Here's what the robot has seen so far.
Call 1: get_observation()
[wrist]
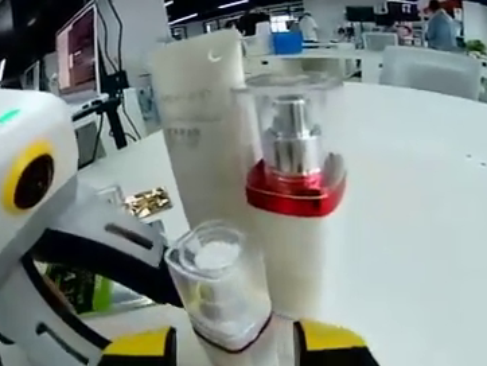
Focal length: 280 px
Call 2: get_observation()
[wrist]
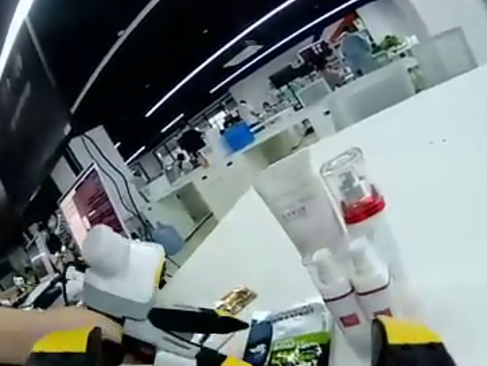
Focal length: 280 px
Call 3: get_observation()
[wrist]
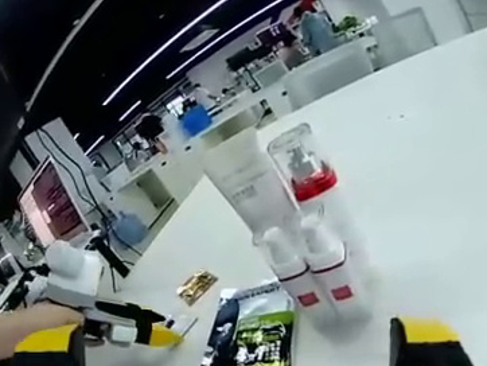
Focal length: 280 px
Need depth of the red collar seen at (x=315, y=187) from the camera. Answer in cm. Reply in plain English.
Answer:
The estimated depth of the red collar seen at (x=315, y=187) from the camera is 21.4 cm.
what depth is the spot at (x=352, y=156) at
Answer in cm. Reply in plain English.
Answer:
In this image, the depth of the spot at (x=352, y=156) is roughly 50.3 cm.
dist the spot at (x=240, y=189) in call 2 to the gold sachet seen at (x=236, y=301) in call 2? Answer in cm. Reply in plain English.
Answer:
The spot at (x=240, y=189) in call 2 and the gold sachet seen at (x=236, y=301) in call 2 are 250.2 cm apart.
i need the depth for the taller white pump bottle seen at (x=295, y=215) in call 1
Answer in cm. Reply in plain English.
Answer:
Looking through the camera, the taller white pump bottle seen at (x=295, y=215) in call 1 is about 10.3 cm away.
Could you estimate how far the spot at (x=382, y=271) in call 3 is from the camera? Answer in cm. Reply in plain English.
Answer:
From the lens, the spot at (x=382, y=271) in call 3 is about 25.1 cm away.
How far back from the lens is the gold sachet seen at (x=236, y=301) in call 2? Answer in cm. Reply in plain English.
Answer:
Looking through the camera, the gold sachet seen at (x=236, y=301) in call 2 is about 43.8 cm away.
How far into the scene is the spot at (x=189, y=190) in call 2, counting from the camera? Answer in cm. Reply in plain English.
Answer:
The spot at (x=189, y=190) in call 2 sits 383.7 cm from the camera.
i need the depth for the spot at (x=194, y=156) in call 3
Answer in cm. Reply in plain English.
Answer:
From where the picture was taken, the spot at (x=194, y=156) in call 3 is about 283.8 cm away.
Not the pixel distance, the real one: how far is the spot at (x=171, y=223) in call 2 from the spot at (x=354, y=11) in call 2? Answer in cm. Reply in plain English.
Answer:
A straight line from the spot at (x=171, y=223) in call 2 to the spot at (x=354, y=11) in call 2 would be 496.0 cm long.
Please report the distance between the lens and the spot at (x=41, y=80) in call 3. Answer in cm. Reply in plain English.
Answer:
The camera's distance to the spot at (x=41, y=80) in call 3 comes out to 283.6 cm.
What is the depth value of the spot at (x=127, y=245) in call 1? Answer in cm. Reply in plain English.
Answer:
The camera is separated from the spot at (x=127, y=245) in call 1 by 13.1 cm.
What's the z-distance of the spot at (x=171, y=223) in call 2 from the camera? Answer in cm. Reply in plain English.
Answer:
The spot at (x=171, y=223) in call 2 lies at roughly 371.5 cm from the camera.
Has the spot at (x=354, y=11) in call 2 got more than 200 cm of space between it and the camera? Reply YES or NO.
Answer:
YES
